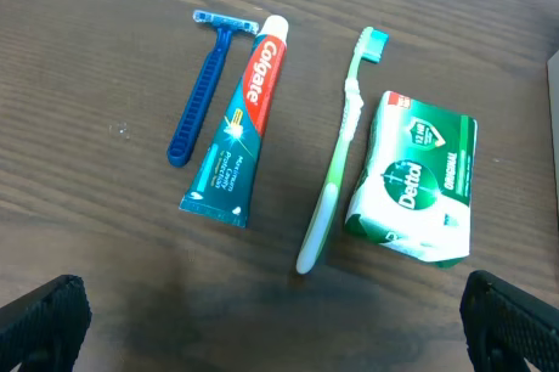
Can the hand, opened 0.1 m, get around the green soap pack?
yes

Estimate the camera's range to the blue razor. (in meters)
0.271

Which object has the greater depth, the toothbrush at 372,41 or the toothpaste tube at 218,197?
toothbrush

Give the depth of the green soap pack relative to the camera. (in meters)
0.187

